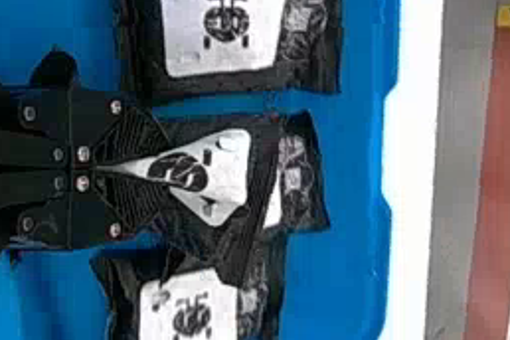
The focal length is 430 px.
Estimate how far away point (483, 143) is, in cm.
236.9
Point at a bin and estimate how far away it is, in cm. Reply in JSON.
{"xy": [24, 0], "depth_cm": 19.0}
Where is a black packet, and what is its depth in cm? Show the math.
Position in the image: (234, 30)
Opposite edges: (115, 18), (340, 18)
Span in the image = 340 - 115 = 225 px
Physical span ≈ 12.8 cm
Distance = focal length × physical span / span in the image = 430 × 12.8 / 225 = 24.5 cm
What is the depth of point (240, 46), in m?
0.236
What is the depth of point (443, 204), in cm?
218.1
